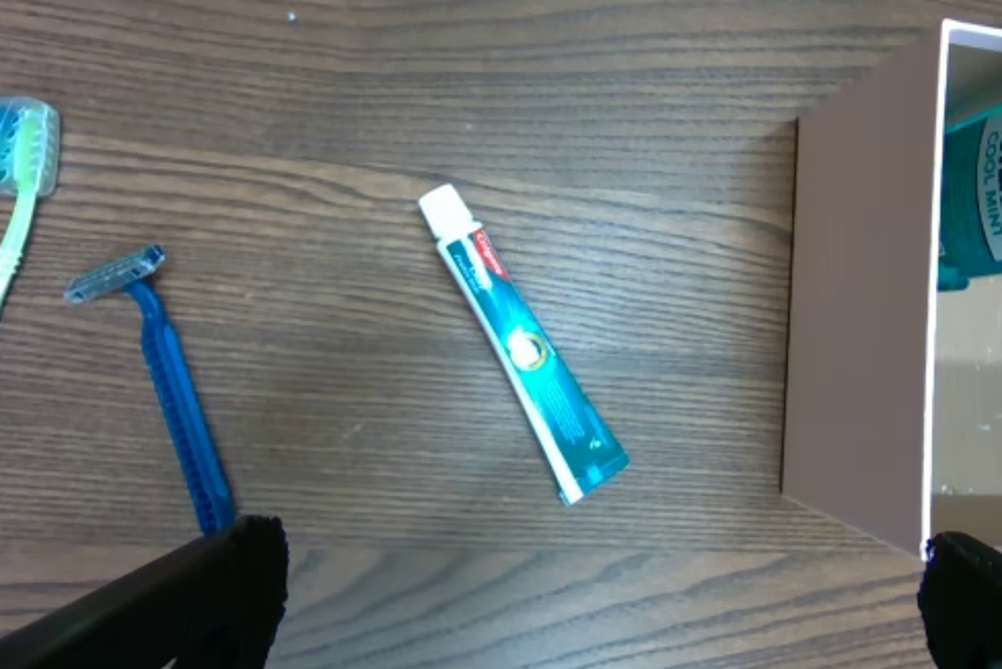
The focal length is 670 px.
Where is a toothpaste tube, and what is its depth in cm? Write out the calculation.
Position in the image: (587, 458)
Opposite edges: (449, 185), (599, 485)
Size in pixels = √((599 − 449)² + (485 − 185)²) = 335 px
True size ≈ 14.2 cm
Distance = focal length × true size / size in pixels = 670 × 14.2 / 335 = 28.4 cm
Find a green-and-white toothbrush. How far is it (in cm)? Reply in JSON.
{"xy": [11, 155], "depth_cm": 24.6}
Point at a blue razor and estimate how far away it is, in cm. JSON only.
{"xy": [126, 274], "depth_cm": 24.8}
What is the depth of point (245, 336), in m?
0.272
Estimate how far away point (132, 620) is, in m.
0.066
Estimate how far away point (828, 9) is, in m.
0.334
